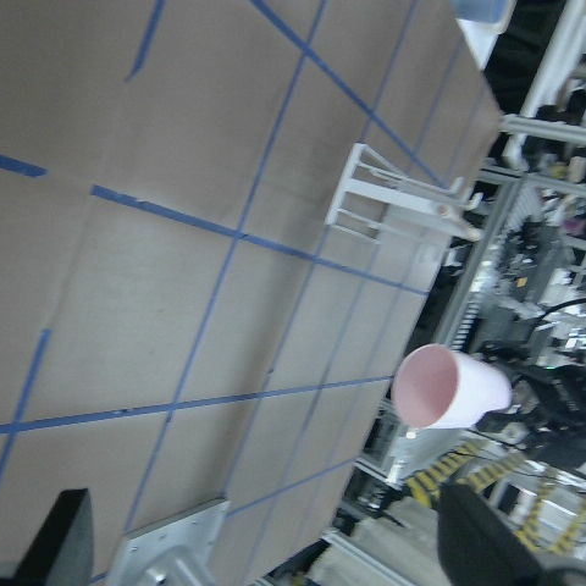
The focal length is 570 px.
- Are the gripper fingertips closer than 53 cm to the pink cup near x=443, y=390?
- yes
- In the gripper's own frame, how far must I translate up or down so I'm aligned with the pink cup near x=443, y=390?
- 7.2 cm down
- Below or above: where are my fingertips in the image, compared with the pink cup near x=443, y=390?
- below
